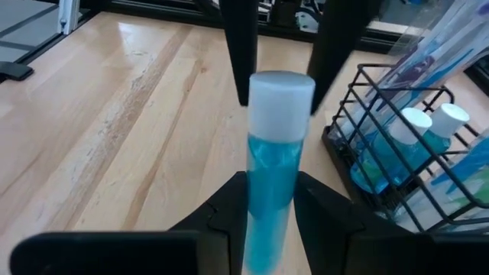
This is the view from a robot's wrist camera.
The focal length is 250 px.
Input: Width of the white cap located at <280, 88> greater than 1.1 centimetres? Answer yes or no.
Output: yes
Input: depth of the blue bottle located at <401, 136>
A rough figure will do. Write numbers in words.
Output: nineteen centimetres
